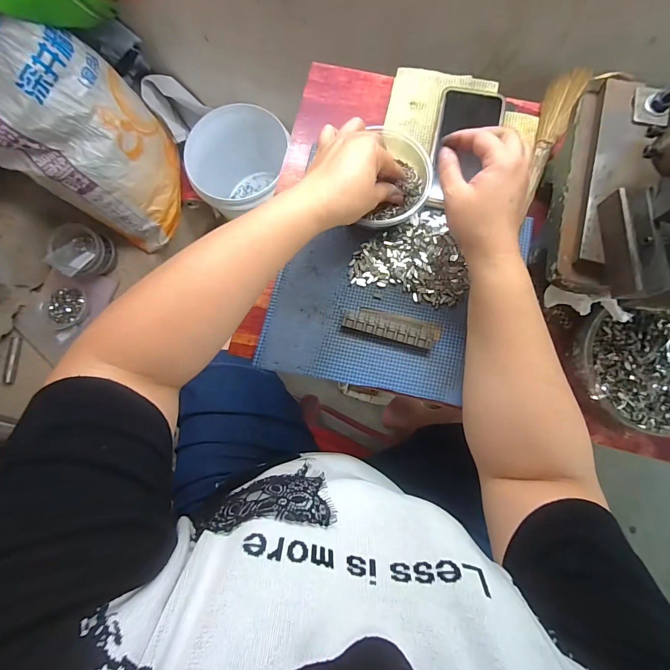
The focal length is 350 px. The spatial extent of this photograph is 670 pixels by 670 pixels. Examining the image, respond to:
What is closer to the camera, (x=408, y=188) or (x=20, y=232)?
(x=408, y=188)

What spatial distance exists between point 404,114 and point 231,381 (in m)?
0.450

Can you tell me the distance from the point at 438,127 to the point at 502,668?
1.615ft

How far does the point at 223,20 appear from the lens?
2.286 feet

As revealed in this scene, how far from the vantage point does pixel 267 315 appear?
39.7 cm

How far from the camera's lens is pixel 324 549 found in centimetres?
24.0

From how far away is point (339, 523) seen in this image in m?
0.260

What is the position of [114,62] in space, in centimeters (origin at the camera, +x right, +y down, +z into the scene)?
(-51.4, -63.5, 81.5)

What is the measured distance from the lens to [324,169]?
0.313 m

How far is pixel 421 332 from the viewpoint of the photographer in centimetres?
37.8

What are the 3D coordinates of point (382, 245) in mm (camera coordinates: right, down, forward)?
(54, -102, 399)

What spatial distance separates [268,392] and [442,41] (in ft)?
2.124

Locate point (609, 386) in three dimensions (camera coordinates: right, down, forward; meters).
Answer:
(0.272, 0.051, 0.347)

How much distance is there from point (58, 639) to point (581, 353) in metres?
0.435

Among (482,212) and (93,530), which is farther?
(482,212)

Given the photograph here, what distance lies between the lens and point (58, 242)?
86.1 cm

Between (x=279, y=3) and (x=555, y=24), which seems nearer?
(x=555, y=24)

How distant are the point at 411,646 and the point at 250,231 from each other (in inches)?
11.67

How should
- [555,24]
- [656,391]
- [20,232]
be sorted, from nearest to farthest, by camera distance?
1. [656,391]
2. [555,24]
3. [20,232]

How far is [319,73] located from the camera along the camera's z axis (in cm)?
46.6

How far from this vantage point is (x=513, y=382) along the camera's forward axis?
1.003 feet

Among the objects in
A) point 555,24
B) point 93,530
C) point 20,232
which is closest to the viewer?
point 93,530

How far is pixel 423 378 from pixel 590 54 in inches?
20.47
